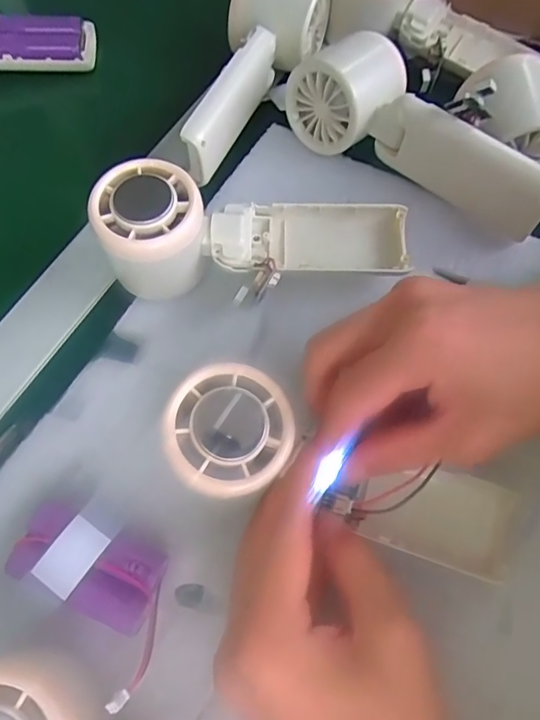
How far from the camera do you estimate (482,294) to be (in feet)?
0.66

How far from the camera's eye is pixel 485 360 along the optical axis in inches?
7.45

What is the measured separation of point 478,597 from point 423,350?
0.13 m

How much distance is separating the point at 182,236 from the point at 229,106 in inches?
4.38

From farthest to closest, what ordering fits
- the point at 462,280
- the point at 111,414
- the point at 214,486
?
1. the point at 462,280
2. the point at 111,414
3. the point at 214,486

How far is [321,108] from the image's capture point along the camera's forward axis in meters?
0.31

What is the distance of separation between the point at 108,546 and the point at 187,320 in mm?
125

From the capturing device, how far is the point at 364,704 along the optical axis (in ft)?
0.54

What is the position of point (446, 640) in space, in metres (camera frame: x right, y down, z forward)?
(0.078, 0.125, 0.230)

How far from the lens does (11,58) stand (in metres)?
0.36

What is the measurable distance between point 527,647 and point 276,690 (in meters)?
0.13

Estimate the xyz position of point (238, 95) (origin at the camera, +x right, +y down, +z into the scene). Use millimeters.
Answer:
(-19, -162, 315)

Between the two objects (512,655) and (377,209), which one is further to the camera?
(377,209)

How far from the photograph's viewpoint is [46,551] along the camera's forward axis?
22.5 centimetres

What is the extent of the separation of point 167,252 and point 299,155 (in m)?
0.14

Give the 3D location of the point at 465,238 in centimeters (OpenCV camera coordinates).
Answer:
(11.5, -7.1, 30.5)

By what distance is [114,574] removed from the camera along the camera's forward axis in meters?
0.23

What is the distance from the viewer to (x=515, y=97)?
1.056 feet

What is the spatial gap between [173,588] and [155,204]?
0.607 feet

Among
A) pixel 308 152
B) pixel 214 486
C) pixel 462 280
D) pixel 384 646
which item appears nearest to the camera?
pixel 384 646

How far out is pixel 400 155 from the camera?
12.16 inches

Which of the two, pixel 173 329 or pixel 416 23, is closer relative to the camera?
pixel 173 329

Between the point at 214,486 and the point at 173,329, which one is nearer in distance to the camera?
the point at 214,486
